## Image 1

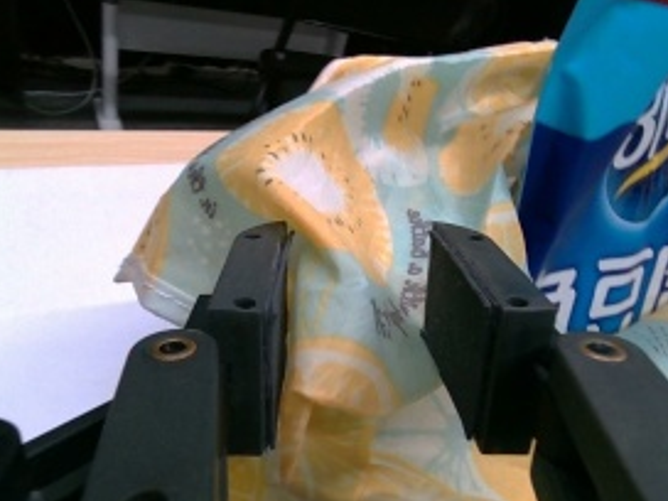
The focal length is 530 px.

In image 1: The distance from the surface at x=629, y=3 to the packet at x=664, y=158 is 2.9in.
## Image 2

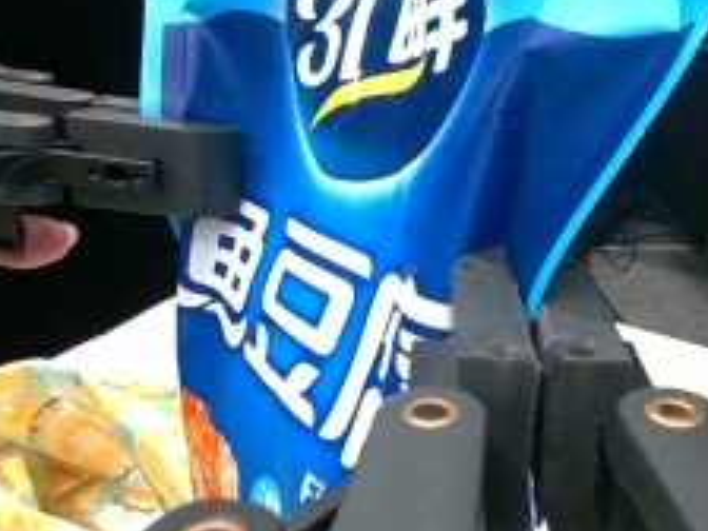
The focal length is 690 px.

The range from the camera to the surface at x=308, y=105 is 6.3in.
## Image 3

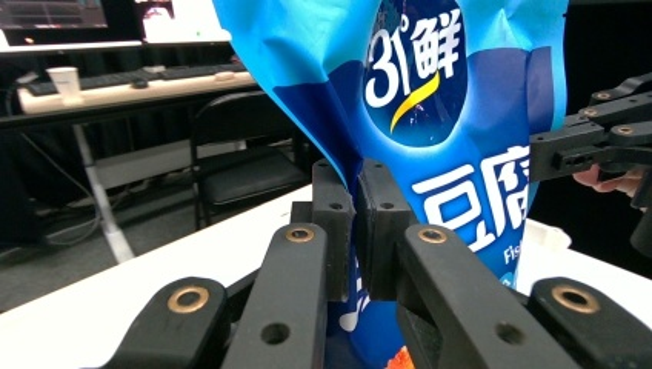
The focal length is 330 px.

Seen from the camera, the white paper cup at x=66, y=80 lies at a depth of 42.8in.
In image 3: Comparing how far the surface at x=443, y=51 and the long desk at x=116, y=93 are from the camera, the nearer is the surface at x=443, y=51.
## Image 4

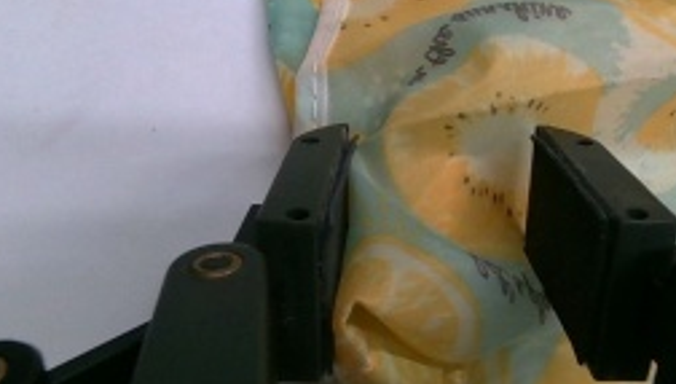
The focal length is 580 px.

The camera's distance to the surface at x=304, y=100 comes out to 5.2in.
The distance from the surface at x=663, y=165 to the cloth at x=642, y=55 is 1.0in.
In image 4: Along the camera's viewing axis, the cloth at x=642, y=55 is 4.2in out.
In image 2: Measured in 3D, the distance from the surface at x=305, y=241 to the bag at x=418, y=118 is 1.9in.
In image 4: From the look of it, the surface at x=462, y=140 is 3.8in from the camera.
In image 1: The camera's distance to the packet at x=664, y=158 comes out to 6.8in.
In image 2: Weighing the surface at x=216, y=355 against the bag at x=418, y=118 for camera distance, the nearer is the bag at x=418, y=118.
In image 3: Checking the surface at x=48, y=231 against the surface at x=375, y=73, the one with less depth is the surface at x=375, y=73.
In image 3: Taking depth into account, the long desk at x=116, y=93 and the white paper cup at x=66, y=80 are 5.8in apart.
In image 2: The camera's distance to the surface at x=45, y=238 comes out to 8.7in.
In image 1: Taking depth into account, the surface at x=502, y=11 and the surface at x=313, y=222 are 45.0in apart.
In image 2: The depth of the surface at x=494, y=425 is 3.0in.
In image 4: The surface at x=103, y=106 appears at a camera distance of 5.0in.
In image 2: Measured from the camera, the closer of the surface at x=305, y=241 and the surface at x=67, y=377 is the surface at x=305, y=241.
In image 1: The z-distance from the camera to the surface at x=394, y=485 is 4.9in.
